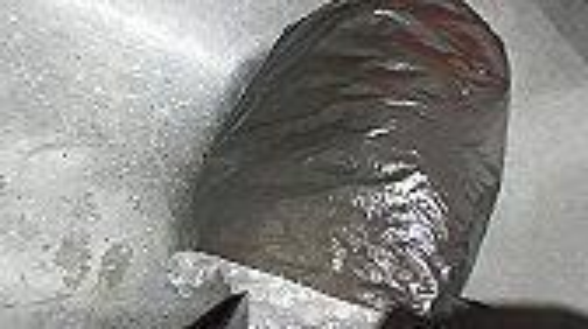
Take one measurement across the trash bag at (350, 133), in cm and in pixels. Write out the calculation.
True span ~ 22.0 cm
Opposite edges: (241, 99), (498, 181)
Apparent span = sqrt((498 - 241)**2 + (181 - 99)**2) = 270 px
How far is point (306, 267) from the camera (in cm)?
18.1
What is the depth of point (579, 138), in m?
0.854
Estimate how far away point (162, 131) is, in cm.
34.0
